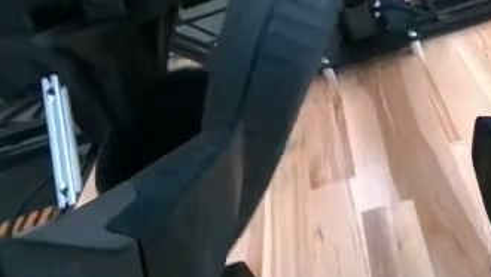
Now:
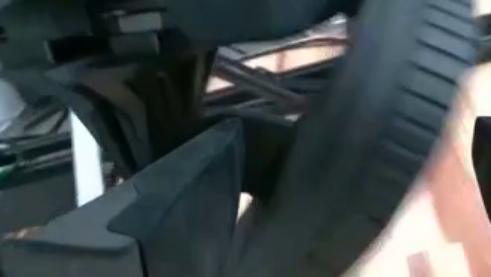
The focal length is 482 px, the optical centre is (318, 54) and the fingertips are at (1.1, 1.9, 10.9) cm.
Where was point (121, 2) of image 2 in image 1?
out of view
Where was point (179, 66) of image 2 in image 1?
[144, 25]
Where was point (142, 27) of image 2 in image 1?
out of view
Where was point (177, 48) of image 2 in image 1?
[141, 9]
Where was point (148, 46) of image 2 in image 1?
[116, 9]
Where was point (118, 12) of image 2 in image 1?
out of view
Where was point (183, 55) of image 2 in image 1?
[147, 16]
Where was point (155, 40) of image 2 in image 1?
[122, 4]
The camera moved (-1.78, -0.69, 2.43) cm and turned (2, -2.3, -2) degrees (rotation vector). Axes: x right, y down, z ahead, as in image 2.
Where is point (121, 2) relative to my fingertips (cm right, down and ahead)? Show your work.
Match in image 1: out of view, so can't triangulate
Depth ≈ 16.2 cm
Right of the camera = (x - centre x) · depth / focal length = (121 - 318) · 16.2 / 482 = -6.6 cm
Down from the camera = (y - centre y) · depth / focal length = (2 - 54) · 16.2 / 482 = -1.7 cm
Offset = (right, down, depth) - fingertips = (-6.6, -1.7, 16.2) - (1.1, 1.9, 10.9) = (-7.7, -3.6, 5.3) cm
Between the fingers? no
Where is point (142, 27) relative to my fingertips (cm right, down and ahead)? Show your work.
Match in image 1: out of view, so can't triangulate
Depth ≈ 16.6 cm
Right of the camera = (x - centre x) · depth / focal length = (142 - 318) · 16.6 / 482 = -6.1 cm
Down from the camera = (y - centre y) · depth / focal length = (27 - 54) · 16.6 / 482 = -0.9 cm
Offset = (right, down, depth) - fingertips = (-6.1, -0.9, 16.6) - (1.1, 1.9, 10.9) = (-7.2, -2.8, 5.7) cm
Between the fingers? no
